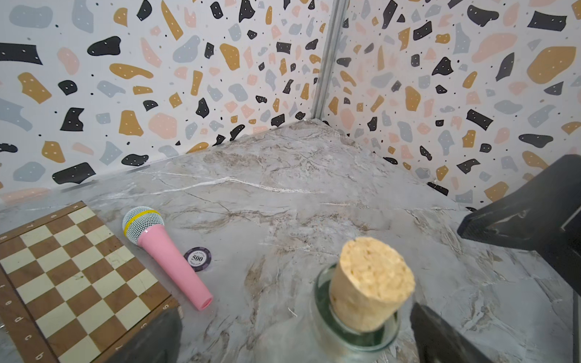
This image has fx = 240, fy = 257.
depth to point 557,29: 422 millimetres
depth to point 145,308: 281 millimetres
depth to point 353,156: 668 millimetres
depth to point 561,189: 136 millimetres
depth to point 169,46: 458 millimetres
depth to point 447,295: 389 millimetres
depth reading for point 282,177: 551 millimetres
